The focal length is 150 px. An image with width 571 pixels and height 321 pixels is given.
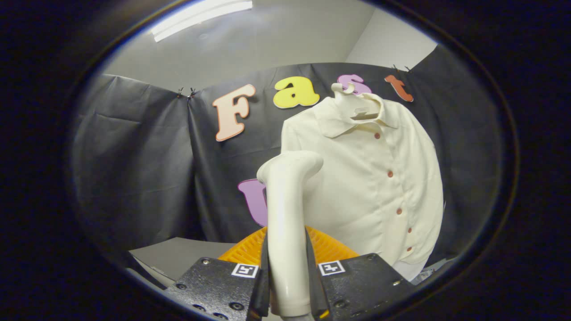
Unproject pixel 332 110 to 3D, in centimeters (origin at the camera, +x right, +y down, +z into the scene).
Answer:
(9.8, -14.3, 29.6)

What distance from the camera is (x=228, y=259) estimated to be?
76mm

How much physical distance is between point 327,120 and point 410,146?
23.4 cm

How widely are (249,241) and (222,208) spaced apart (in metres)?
0.624

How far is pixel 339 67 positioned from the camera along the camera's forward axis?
69.9 centimetres

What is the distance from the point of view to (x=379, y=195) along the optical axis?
248 millimetres

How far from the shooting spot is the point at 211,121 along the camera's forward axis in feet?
2.210

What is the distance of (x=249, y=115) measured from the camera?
2.162 ft

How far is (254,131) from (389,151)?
0.559 metres

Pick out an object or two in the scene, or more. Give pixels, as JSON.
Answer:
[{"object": "steamer", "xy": [287, 214]}]

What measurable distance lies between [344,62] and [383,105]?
0.790 m

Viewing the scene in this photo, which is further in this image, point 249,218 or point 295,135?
point 249,218

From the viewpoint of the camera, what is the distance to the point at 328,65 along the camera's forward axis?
2.320ft

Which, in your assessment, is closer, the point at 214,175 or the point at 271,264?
the point at 271,264

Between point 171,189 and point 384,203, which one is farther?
point 171,189

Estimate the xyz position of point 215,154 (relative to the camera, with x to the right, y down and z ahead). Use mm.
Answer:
(-363, -65, 658)

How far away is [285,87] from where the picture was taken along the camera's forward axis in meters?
0.677

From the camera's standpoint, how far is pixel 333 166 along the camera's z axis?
0.275 metres
